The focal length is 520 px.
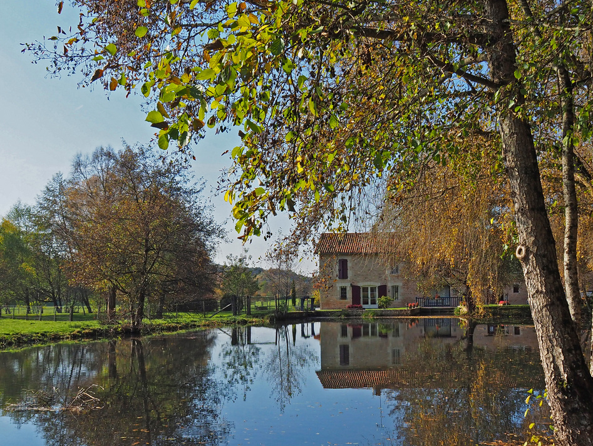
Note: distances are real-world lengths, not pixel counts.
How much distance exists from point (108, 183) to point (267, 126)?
82.4 ft

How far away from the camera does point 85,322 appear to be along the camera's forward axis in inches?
999

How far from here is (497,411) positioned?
7.99 meters

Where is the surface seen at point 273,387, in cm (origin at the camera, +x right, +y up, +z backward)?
(-50, -356, -1104)

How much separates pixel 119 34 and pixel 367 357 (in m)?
12.1

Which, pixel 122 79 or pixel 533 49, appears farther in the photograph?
pixel 533 49

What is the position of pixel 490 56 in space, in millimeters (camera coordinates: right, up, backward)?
(2086, 1776, -5643)

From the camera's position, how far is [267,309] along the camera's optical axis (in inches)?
1435

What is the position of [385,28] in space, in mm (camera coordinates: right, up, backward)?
(913, 1965, -5433)

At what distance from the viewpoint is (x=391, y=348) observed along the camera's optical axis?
17.1 metres

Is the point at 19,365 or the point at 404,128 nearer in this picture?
the point at 404,128

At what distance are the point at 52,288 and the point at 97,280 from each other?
16187 mm

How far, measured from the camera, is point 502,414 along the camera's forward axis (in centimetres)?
779

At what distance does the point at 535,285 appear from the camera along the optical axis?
207 inches

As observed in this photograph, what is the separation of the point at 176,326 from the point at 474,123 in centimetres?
2251

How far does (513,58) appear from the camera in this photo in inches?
222

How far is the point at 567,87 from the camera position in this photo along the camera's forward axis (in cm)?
572

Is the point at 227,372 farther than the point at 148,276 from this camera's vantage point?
No

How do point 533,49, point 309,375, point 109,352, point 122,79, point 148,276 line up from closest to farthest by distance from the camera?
point 122,79
point 533,49
point 309,375
point 109,352
point 148,276

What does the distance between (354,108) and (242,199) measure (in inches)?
89.7

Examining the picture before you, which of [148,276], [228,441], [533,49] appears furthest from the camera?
[148,276]

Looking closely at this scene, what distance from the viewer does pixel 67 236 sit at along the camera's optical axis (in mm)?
25506

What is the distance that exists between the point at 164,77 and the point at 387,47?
3223mm
